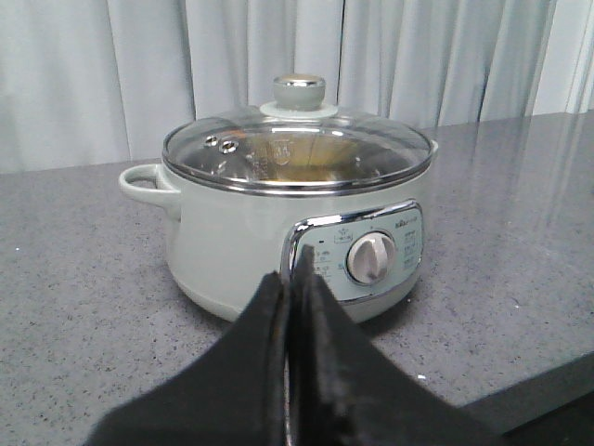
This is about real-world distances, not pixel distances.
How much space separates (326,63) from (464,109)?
1.244 ft

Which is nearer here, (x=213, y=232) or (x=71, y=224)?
(x=213, y=232)

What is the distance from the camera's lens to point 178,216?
13.98 inches

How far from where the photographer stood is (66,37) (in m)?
0.69

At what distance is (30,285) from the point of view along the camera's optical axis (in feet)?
1.45

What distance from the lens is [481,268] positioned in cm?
48.3

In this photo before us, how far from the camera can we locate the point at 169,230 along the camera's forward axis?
382 mm

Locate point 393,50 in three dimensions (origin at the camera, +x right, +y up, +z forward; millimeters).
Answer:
(194, 309, 932)

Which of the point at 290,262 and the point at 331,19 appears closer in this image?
the point at 290,262

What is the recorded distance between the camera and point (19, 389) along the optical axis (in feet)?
1.06

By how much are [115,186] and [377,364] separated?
673 millimetres

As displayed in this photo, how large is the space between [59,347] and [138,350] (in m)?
0.06

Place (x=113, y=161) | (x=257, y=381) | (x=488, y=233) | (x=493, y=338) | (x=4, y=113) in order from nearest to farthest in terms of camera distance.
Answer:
(x=257, y=381), (x=493, y=338), (x=488, y=233), (x=4, y=113), (x=113, y=161)

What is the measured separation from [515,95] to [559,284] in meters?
0.78

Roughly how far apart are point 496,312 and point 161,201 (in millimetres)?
305

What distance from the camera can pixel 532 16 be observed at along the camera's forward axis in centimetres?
103.0

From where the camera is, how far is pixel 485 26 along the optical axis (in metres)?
0.99

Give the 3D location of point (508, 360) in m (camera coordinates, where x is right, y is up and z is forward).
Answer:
(0.162, -0.122, 0.354)

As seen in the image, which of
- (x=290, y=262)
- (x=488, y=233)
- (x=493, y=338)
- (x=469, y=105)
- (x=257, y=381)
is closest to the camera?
(x=257, y=381)

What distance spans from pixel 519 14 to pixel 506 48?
0.245 feet

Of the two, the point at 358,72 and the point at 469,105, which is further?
the point at 469,105

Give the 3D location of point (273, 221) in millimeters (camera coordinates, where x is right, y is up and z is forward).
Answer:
(-17, -13, 317)

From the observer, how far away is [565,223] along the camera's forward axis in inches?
22.99
